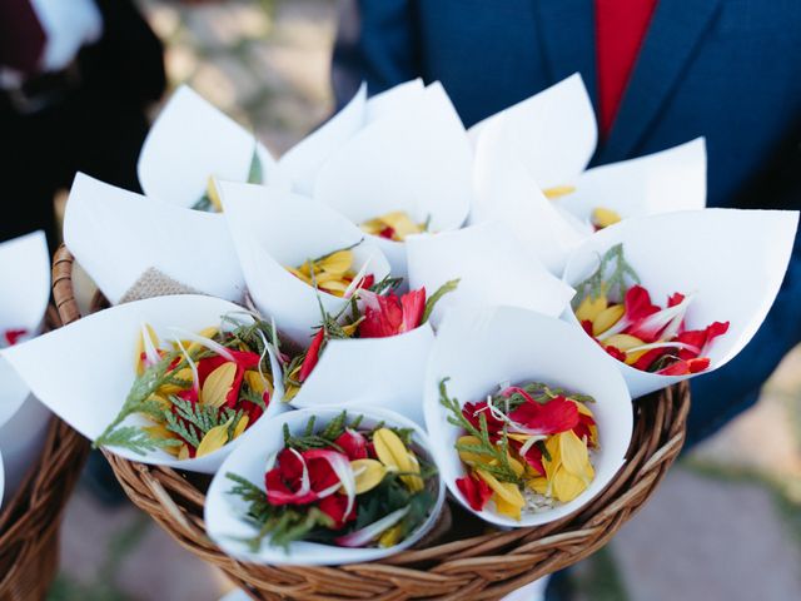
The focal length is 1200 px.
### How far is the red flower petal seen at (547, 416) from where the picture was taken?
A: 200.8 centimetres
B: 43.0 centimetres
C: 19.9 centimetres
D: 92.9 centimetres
B

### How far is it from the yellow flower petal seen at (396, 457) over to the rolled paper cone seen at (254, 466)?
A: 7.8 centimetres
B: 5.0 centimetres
B

